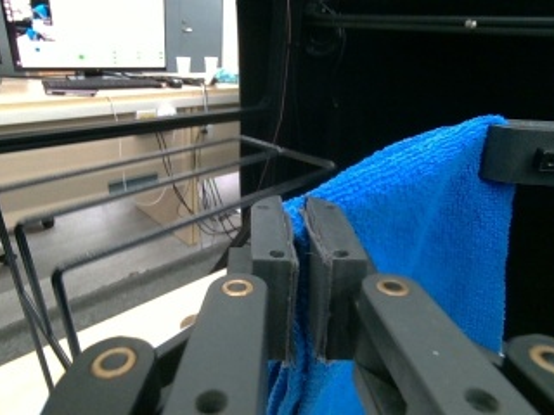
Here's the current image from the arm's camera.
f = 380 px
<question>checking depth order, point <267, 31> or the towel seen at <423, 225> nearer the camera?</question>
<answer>the towel seen at <423, 225></answer>
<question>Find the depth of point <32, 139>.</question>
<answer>88.6 centimeters</answer>
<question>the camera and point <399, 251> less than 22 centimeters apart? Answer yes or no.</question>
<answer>yes</answer>
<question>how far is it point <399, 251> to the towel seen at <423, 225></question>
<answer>1.9 centimeters</answer>
